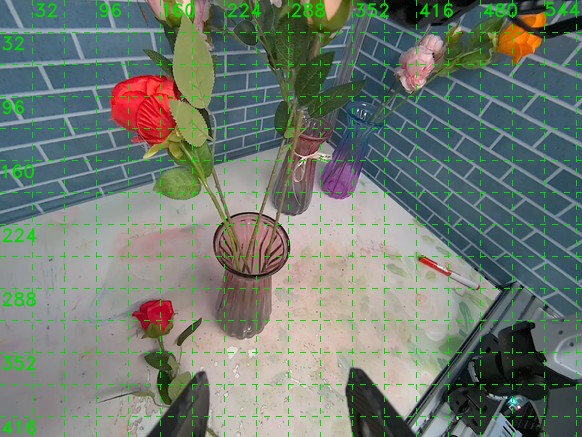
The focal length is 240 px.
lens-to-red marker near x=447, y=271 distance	63cm.
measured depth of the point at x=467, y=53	52cm.
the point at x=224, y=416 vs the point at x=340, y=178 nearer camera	The point at x=224, y=416.
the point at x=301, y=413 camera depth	38cm.
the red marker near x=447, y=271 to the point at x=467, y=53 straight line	44cm.
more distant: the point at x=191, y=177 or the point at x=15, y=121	The point at x=15, y=121.
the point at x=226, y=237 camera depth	32cm.
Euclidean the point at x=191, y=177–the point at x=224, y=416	34cm.
